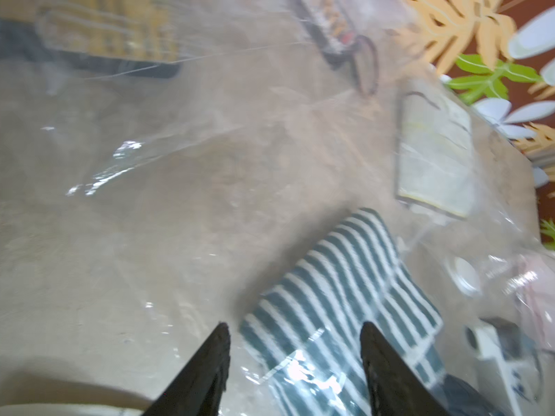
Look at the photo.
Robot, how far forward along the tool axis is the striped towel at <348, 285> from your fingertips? About 11.2 centimetres, forward only.
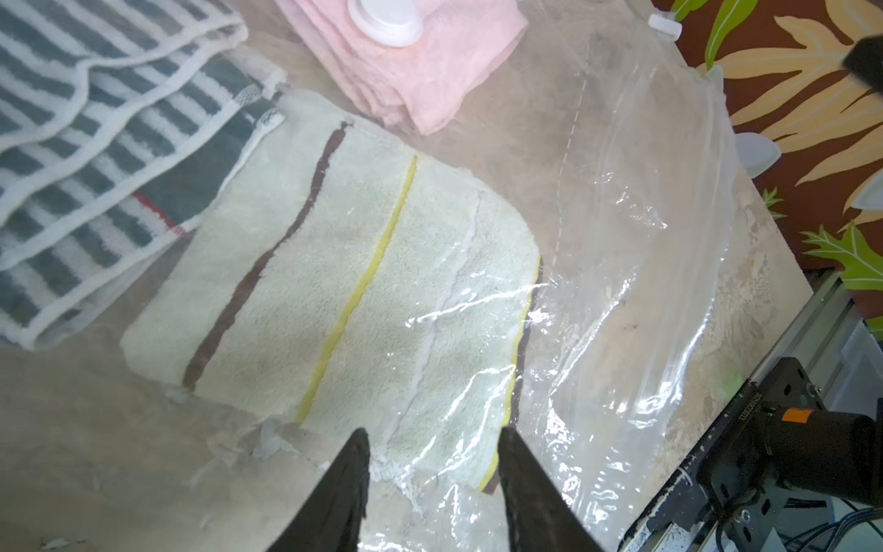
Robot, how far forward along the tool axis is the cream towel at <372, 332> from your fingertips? About 7.0 centimetres, forward only.
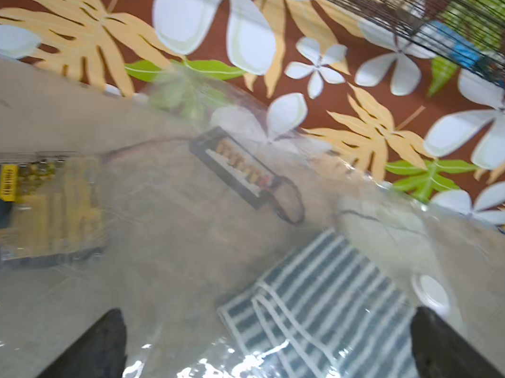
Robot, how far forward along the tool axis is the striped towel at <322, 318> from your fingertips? About 16.4 centimetres, forward only.
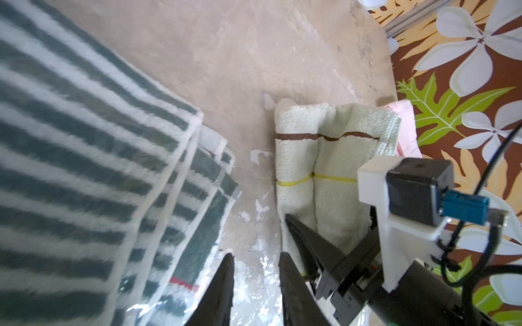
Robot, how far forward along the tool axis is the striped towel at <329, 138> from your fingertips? About 13.5 centimetres, forward only.
